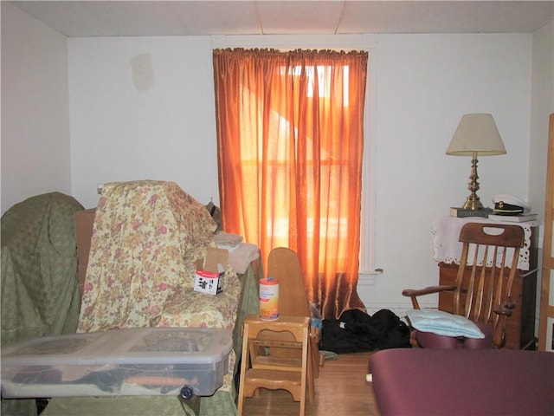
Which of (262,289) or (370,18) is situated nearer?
(262,289)

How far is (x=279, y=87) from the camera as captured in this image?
10.4 feet

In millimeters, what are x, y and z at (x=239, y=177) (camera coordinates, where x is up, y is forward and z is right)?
(244, 3242, -299)

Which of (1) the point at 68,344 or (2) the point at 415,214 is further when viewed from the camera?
(2) the point at 415,214

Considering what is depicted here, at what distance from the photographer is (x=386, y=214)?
333cm

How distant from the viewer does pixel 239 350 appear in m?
2.29

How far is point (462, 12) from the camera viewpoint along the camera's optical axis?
2793mm

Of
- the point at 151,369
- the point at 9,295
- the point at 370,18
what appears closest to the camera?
the point at 151,369

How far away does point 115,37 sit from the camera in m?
3.29

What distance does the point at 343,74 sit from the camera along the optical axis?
3.15m

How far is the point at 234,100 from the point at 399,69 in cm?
133

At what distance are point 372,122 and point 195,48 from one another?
154 cm

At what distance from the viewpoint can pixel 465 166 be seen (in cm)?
327

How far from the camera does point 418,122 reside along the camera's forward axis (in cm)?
326

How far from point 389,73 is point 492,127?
2.95 ft

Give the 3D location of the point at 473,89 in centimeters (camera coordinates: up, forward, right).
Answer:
(94, 323, 155)

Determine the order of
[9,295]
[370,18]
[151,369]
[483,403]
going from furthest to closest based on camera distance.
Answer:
[370,18] > [9,295] > [151,369] > [483,403]

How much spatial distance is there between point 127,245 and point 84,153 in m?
1.59

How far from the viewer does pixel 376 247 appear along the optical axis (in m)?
3.36

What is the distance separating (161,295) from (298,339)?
732 millimetres

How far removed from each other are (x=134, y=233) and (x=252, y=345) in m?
0.88

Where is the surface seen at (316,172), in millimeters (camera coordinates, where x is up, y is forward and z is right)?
(272, 3170, 306)

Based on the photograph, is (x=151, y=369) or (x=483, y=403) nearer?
(x=483, y=403)
